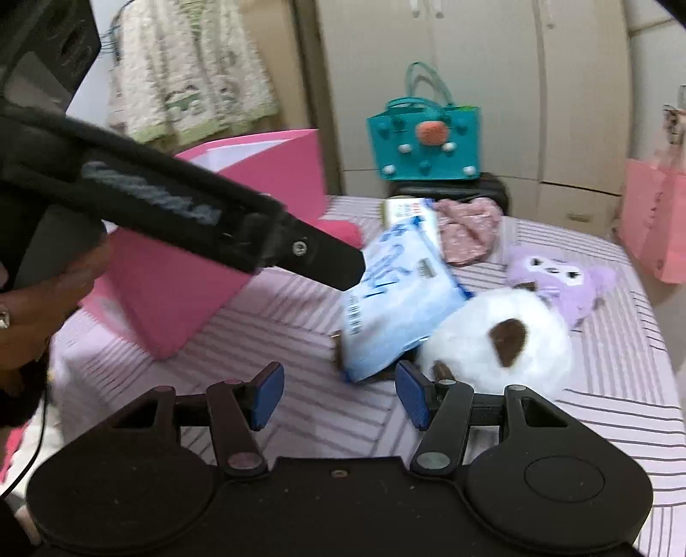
In camera coordinates, the point at (484, 419) has a depth of 8.8 cm.
Comparing the point at (167, 343) with the point at (353, 283), the nearer to the camera is the point at (353, 283).
Of the point at (444, 191) and the point at (577, 309), the one farther from the camera is the point at (444, 191).
The point at (132, 477) has a depth from the camera of 4.7 cm.
Looking through the camera, the point at (489, 410) is about 8.8 cm away.
distance from the point at (484, 419) to the point at (167, 343) is roughly 21.3 cm
The vector from the point at (132, 477) to the point at (489, 410) has a length of 9.8 cm.
The distance of the point at (444, 191) from the point at (353, 283) is about 75.2 cm.
